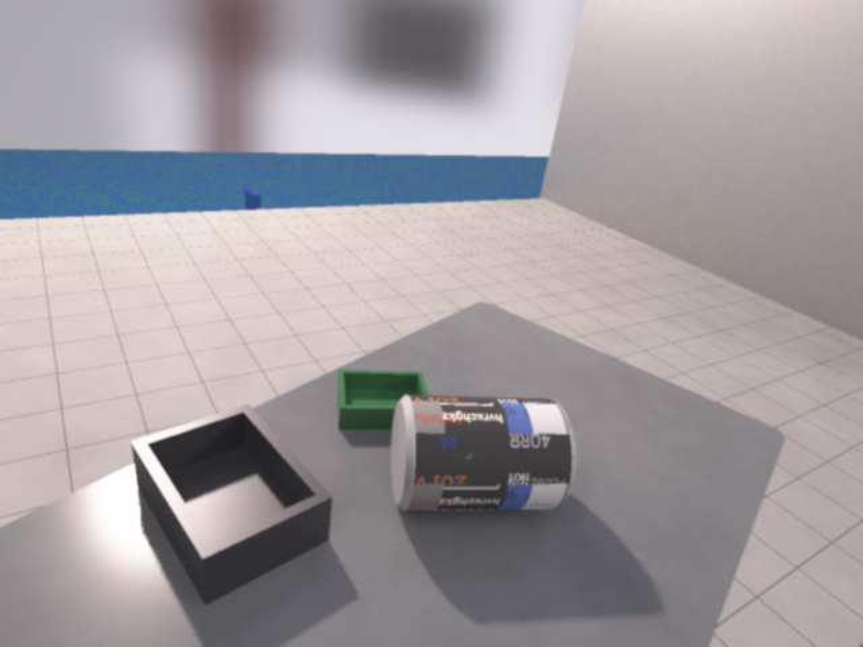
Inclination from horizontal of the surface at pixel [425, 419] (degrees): 18
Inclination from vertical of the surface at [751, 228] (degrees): 0
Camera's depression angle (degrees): 27
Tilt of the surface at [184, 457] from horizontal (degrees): 89
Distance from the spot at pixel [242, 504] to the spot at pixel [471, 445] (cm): 14.8
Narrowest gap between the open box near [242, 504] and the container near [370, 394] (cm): 6.4
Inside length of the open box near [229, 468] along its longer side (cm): 9.3
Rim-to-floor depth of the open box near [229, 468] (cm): 2.9
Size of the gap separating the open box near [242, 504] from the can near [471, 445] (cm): 4.3
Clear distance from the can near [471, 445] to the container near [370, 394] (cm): 3.4
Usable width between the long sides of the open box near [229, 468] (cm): 6.3
